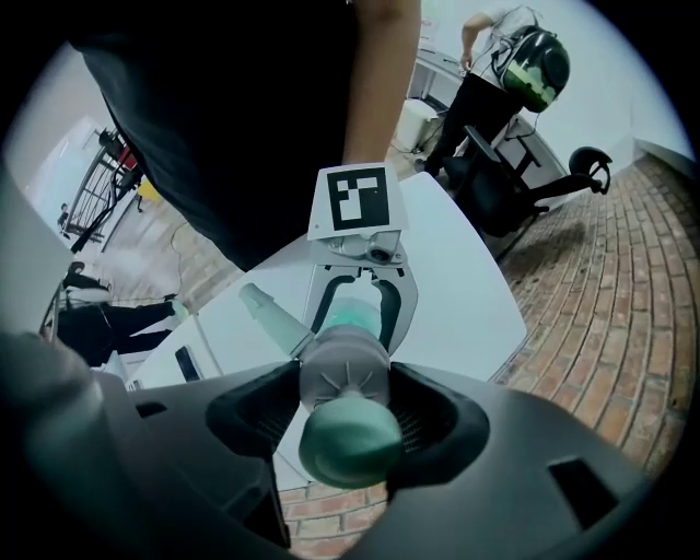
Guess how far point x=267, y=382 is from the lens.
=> 0.062 m.
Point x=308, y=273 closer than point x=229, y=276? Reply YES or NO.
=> YES.
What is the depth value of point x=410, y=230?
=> 0.389 m.
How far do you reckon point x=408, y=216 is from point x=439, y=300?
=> 0.225 m.
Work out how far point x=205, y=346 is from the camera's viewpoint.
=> 0.356 m.
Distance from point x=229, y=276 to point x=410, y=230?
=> 1.334 m.
